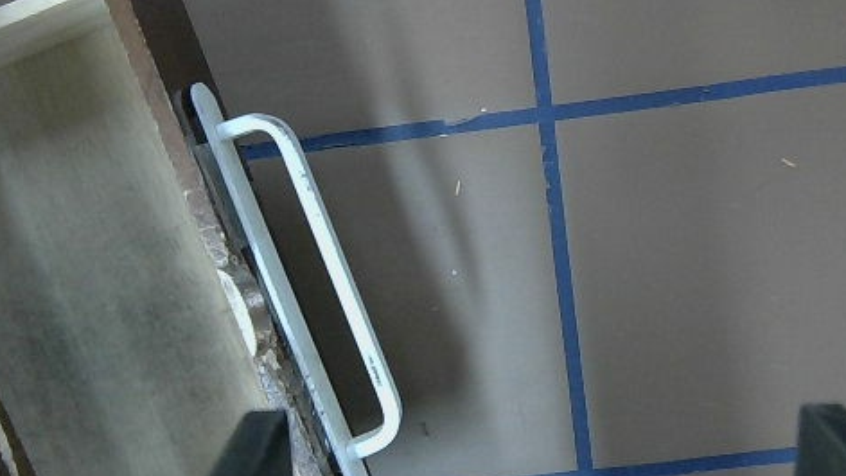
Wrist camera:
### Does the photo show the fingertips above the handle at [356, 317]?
No.

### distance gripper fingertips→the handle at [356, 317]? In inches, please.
9.1 inches.

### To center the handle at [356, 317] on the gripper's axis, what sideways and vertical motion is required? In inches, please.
Left 2.9 inches; down 1.9 inches.

